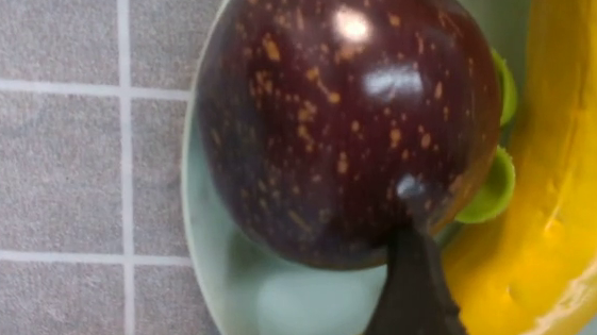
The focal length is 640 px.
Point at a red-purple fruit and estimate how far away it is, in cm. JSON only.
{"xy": [344, 106], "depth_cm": 11.3}
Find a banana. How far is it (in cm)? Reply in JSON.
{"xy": [586, 129], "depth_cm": 13.4}
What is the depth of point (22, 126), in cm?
17.1
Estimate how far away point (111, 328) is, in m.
0.189
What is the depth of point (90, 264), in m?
0.183
